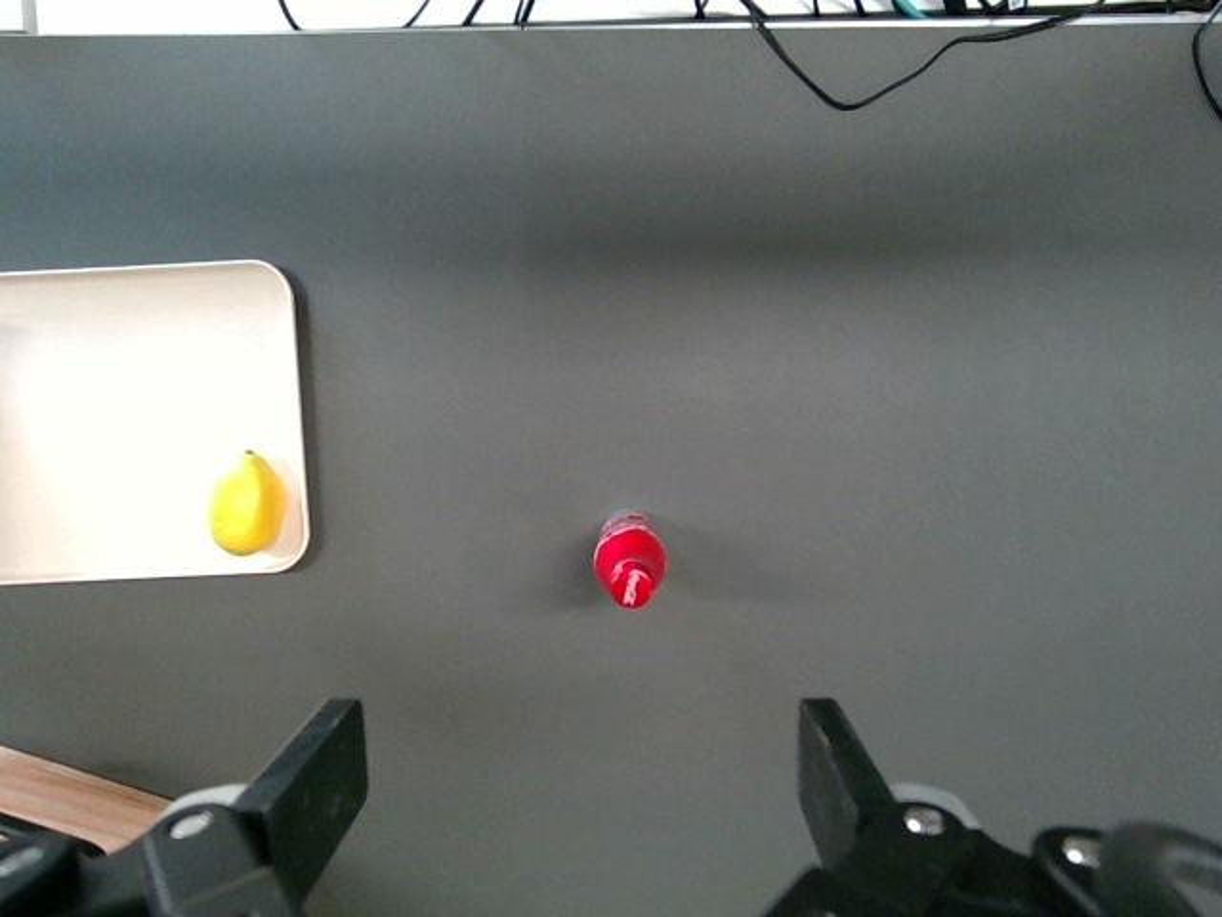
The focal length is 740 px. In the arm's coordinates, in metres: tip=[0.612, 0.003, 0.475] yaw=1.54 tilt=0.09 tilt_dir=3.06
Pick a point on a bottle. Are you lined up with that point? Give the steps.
Bottle: at (631, 554)
Going straight down, the gripper lands at: (610, 501)
Error right in the picture: about 0.016 m
Error up in the picture: about -0.020 m
Picture right, in the arm's axes = (cos(yaw), sin(yaw)) = (cos(1.54), sin(1.54)) = (0.031, 1.000)
Picture up, in the arm's axes = (-sin(yaw), cos(yaw)) = (-1.000, 0.031)
Move = error right * picture right + error up * picture up = 0.016 * (0.031, 1.000) + (-0.020) * (-1.000, 0.031) = (0.020, 0.015) m
Target = tip + move = (0.612, 0.003) + (0.020, 0.015) = (0.632, 0.018) m
Length of the move = sqrt(0.020^2 + 0.015^2) = 0.025 m
Lined up (within 0.02 m)? 0.025 >= 0.02, so no
